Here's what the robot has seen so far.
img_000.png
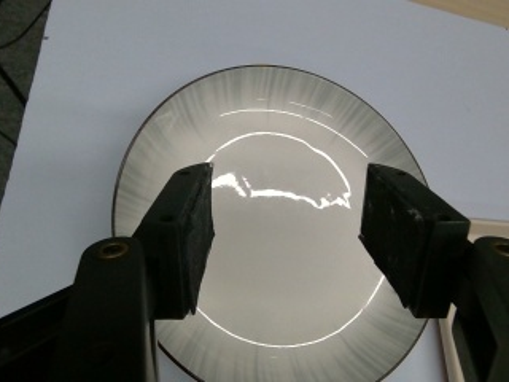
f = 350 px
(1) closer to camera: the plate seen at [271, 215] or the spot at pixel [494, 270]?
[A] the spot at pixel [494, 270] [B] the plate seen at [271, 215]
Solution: [A]
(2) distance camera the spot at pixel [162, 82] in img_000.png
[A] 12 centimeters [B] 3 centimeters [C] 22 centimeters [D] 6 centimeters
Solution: [C]
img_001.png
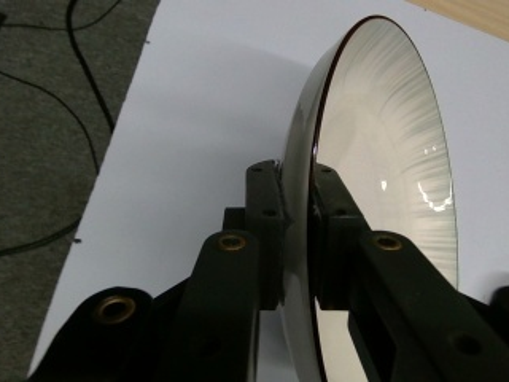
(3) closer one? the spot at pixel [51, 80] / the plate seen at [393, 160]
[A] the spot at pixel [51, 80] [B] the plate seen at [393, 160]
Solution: [B]
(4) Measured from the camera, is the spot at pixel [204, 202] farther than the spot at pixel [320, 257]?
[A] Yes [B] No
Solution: [A]
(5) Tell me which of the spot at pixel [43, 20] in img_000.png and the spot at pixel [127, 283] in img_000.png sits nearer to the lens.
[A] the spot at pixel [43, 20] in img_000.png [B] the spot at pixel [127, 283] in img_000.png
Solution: [B]
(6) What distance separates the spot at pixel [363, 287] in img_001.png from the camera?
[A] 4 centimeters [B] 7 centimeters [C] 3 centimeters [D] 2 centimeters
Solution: [B]
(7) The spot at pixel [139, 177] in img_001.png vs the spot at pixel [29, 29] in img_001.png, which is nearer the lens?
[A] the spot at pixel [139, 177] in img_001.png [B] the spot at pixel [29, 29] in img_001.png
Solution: [A]
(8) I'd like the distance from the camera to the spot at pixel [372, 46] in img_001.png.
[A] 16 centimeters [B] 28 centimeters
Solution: [A]
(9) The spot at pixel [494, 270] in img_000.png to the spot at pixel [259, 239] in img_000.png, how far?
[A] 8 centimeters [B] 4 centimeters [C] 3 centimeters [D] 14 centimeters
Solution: [D]
